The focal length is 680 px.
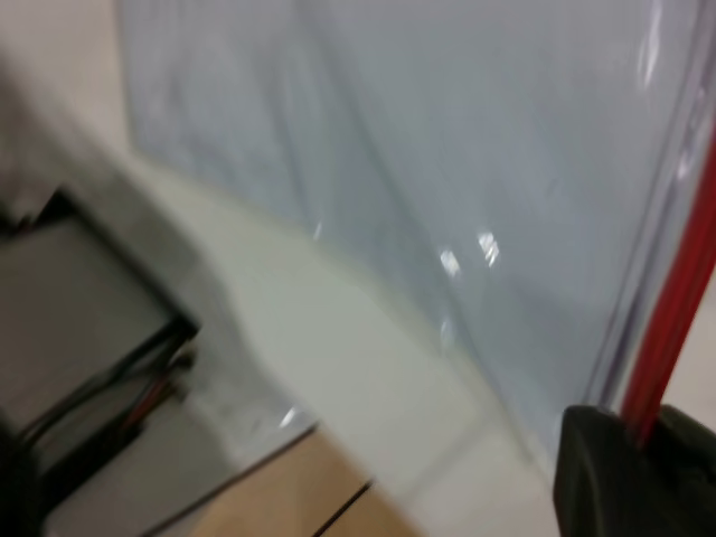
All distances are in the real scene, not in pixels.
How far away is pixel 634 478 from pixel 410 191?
5.90 inches

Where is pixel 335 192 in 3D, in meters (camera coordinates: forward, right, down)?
(0.249, -0.006, -0.030)

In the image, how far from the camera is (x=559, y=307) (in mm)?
234

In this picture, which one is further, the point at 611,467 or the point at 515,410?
the point at 515,410

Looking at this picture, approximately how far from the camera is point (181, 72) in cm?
25.0

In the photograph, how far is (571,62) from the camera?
0.197 meters

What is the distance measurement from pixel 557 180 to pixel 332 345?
0.383 feet

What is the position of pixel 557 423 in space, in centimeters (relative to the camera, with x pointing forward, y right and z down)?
(25.7, 7.7, 5.6)

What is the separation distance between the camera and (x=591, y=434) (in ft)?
0.372

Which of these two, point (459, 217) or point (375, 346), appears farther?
point (375, 346)

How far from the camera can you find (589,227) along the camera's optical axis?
8.55 inches

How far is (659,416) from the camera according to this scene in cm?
12.0

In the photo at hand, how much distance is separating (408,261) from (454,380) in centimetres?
5.4

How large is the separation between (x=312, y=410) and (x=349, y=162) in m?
0.122

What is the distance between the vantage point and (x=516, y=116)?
210 mm

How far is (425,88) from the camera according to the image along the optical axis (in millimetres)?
217

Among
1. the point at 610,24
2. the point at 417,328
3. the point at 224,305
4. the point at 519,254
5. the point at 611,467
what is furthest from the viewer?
the point at 224,305

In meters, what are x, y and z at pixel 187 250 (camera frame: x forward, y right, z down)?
(0.292, -0.070, -0.010)

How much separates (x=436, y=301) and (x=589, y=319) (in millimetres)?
53

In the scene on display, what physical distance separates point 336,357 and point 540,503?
0.103 m

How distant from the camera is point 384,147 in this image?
232 mm

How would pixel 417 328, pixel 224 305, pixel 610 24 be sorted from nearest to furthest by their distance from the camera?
1. pixel 610 24
2. pixel 417 328
3. pixel 224 305

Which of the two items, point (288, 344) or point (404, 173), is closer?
point (404, 173)
